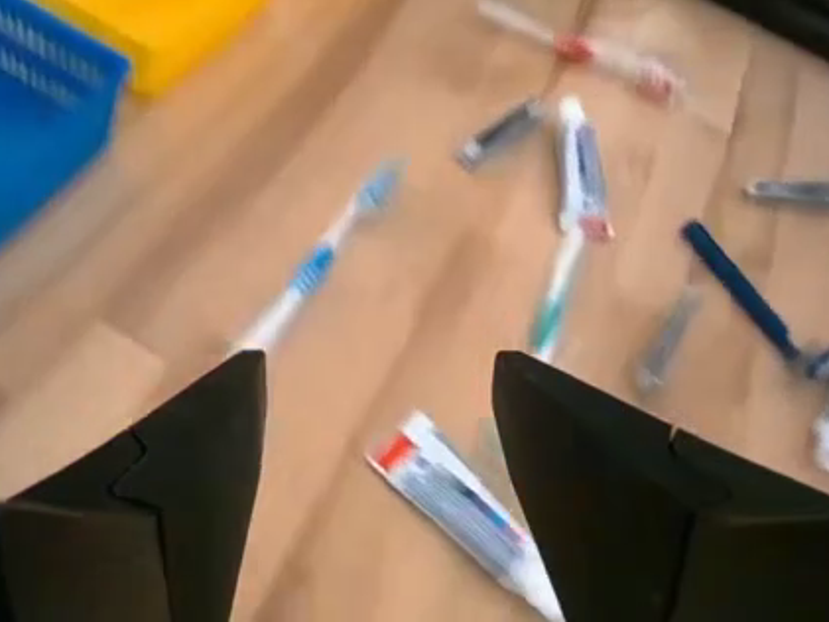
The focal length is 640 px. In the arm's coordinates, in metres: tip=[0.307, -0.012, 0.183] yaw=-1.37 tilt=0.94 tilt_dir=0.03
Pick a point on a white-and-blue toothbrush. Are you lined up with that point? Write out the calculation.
White-and-blue toothbrush: pixel (319, 268)
Going straight down, the gripper lands at: (245, 560)
Offset right in the image ≈ 0.029 m
Offset up in the image ≈ 0.142 m
Image right, in the arm's axes = (cos(yaw), sin(yaw)) = (cos(-1.37), sin(-1.37)) = (0.199, -0.980)
Image up, in the arm's axes = (-sin(yaw), cos(yaw)) = (0.980, 0.199)
Move = offset right * image right + offset up * image up = 0.029 * (0.199, -0.980) + 0.142 * (0.980, 0.199) = (0.145, 0.000) m
New position = tip + move = (0.307, -0.012) + (0.145, 0.000) = (0.452, -0.012) m
Distance to move = sqrt(0.145^2 + 0.000^2) = 0.145 m
Lined up (within 0.02 m)? 0.145 >= 0.02, so no
